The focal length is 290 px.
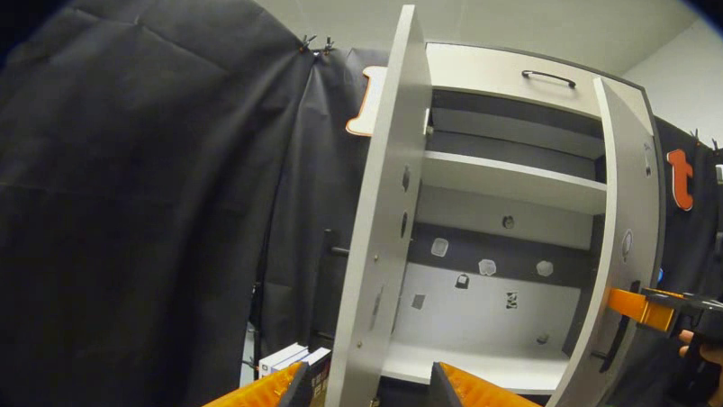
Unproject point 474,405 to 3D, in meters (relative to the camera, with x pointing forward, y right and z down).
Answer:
(0.081, 0.045, 0.090)

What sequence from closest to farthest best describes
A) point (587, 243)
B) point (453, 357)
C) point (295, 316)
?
1. point (453, 357)
2. point (587, 243)
3. point (295, 316)

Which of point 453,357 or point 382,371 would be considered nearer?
point 382,371

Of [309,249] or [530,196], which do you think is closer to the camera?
[530,196]

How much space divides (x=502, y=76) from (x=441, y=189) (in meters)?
0.378

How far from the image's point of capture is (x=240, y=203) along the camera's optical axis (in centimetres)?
66.1

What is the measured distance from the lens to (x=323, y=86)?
91.6 centimetres

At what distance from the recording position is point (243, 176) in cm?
66.6

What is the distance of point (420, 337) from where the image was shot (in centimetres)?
62.9

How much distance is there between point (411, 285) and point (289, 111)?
65.8cm

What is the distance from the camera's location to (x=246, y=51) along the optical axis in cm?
60.6

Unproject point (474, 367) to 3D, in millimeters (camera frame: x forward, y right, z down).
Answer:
(451, 227, 364)

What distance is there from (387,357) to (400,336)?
0.512 feet

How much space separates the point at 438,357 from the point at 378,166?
499 mm

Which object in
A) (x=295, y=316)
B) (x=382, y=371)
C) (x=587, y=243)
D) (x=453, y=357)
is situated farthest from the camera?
(x=295, y=316)

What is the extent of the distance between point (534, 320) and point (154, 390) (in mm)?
969

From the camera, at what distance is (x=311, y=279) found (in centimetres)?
79.7

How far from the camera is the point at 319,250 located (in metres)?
0.803

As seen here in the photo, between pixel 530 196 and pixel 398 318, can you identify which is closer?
pixel 530 196

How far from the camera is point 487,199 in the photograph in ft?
2.299

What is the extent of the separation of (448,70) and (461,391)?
574mm

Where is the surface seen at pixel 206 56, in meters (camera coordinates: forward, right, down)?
(0.494, -0.341, -0.386)

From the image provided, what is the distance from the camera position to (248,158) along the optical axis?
67.9cm
